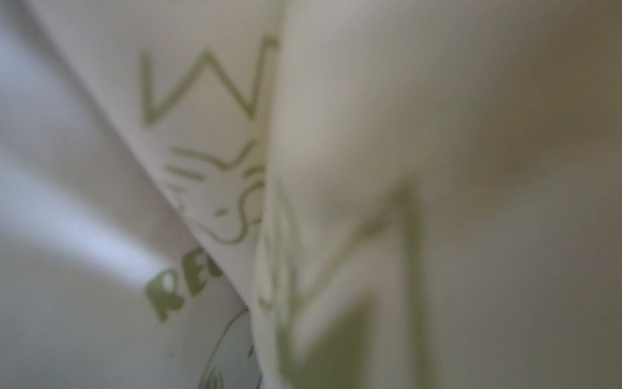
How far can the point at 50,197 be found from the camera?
0.165ft

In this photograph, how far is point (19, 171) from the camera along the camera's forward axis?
47mm

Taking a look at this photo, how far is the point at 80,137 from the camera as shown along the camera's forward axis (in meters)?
0.05

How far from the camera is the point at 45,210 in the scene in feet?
0.16

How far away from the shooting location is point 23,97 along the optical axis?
46 millimetres

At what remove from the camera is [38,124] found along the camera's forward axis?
0.157 feet

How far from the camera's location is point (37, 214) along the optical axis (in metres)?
0.05

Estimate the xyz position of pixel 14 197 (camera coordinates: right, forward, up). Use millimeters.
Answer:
(-49, 46, -1)

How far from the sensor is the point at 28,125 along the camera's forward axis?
4.7 centimetres

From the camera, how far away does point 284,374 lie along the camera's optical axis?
6.9 centimetres
